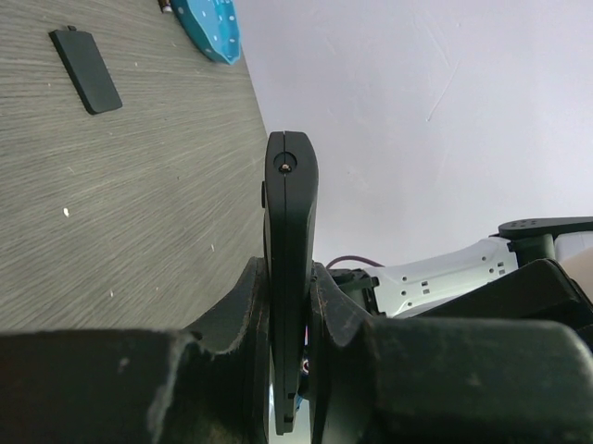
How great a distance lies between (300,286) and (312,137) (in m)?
0.67

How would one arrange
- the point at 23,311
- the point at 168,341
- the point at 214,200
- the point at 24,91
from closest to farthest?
the point at 168,341 → the point at 23,311 → the point at 24,91 → the point at 214,200

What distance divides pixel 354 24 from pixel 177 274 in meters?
0.57

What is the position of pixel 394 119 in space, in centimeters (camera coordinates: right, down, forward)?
(18.9, -20.4, 71.1)

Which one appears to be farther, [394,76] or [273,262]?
[394,76]

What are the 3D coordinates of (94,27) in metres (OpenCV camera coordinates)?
(-0.160, -0.155, 0.283)

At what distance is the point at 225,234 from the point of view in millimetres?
441

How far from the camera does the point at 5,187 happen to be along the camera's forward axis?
0.19m

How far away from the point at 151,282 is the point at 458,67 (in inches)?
25.81

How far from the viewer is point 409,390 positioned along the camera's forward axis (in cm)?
3.1

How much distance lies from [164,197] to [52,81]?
4.90 inches

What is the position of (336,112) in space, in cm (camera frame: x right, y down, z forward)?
(7.7, -22.0, 71.4)

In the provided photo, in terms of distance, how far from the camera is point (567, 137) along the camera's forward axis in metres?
0.68

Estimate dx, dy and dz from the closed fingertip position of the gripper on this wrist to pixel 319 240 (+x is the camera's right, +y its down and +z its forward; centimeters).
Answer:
(5.2, 2.0, 67.4)

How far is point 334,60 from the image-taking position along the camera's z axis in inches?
26.86

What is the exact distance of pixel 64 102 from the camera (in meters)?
0.24

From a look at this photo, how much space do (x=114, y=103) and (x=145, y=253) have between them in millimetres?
121

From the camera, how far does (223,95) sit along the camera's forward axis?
1.739ft

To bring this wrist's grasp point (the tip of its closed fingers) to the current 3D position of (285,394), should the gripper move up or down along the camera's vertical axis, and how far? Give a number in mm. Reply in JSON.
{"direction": "down", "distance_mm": 40}

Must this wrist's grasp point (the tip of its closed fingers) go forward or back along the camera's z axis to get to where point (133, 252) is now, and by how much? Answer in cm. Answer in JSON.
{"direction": "forward", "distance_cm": 12.7}

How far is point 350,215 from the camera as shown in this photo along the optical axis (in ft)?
2.60

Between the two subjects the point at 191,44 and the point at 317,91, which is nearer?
the point at 191,44

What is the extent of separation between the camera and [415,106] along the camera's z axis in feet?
2.30

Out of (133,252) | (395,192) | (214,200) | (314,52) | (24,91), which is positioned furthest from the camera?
(395,192)

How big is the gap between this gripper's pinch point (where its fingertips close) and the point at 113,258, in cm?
16.5

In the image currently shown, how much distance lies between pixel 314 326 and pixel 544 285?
0.13m

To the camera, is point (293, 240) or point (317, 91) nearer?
point (293, 240)
